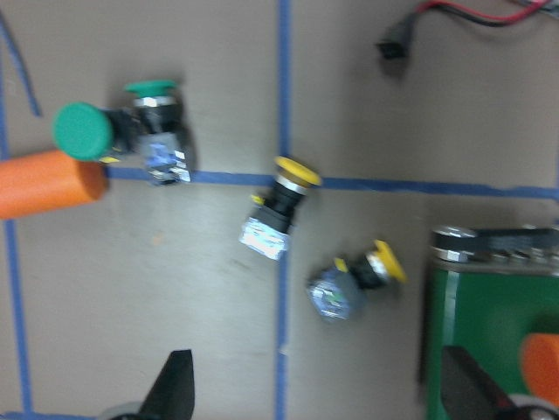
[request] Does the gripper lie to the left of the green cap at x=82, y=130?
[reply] no
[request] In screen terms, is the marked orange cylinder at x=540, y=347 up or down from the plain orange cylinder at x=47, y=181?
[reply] down
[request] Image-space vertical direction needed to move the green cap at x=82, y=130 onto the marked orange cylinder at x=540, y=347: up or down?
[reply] down
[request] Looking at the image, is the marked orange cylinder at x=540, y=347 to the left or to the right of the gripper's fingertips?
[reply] right
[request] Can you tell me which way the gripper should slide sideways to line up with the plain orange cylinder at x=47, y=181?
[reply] left
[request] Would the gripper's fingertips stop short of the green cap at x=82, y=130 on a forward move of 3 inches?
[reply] yes
